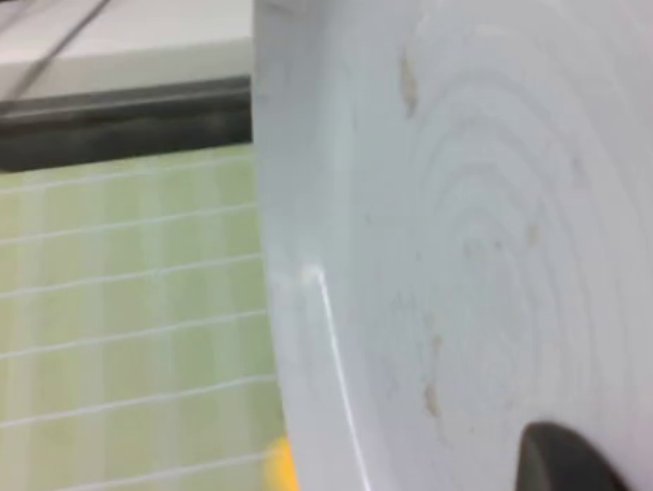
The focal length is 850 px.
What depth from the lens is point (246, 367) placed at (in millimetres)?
506

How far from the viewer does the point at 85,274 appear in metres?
0.56

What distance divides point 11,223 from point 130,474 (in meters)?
0.22

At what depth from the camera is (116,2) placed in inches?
28.37

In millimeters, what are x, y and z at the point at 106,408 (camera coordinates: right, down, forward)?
(-127, 94, 488)

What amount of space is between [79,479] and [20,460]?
0.119ft

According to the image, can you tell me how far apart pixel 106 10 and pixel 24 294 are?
0.28 m

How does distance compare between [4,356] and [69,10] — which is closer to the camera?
[4,356]

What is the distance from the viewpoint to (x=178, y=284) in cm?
55.1

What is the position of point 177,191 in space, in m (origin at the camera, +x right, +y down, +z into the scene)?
(-0.107, -0.039, 0.609)

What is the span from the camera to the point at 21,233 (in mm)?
581

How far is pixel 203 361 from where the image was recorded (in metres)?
0.51

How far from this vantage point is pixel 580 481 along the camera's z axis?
9.8 cm

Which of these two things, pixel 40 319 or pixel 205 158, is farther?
pixel 205 158

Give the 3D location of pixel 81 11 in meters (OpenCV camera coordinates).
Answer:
(-0.204, -0.195, 0.711)

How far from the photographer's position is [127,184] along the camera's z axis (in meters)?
0.61

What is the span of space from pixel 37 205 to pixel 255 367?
21.3cm

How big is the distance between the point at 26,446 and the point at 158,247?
15.9 cm

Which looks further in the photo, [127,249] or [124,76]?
[124,76]

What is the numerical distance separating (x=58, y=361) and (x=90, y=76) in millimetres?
267

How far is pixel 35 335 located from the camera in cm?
52.3
